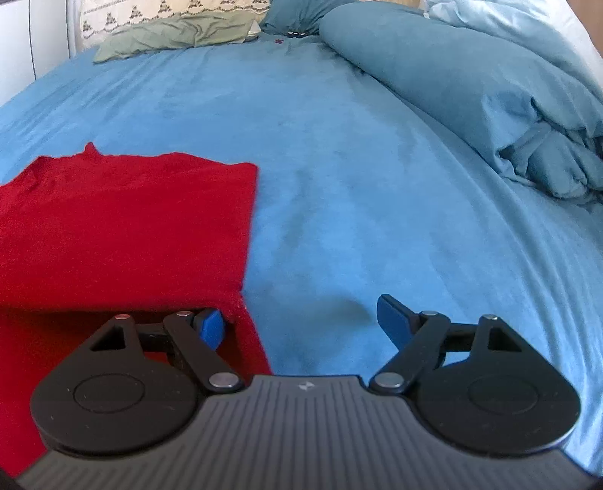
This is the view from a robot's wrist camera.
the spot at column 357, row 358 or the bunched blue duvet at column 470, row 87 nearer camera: the spot at column 357, row 358
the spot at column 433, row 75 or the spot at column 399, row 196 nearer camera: the spot at column 399, row 196
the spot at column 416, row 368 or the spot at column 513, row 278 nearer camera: the spot at column 416, row 368
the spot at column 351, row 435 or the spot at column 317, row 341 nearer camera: the spot at column 351, row 435
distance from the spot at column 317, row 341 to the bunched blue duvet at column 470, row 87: 0.378 meters
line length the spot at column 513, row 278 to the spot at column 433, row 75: 0.332 meters
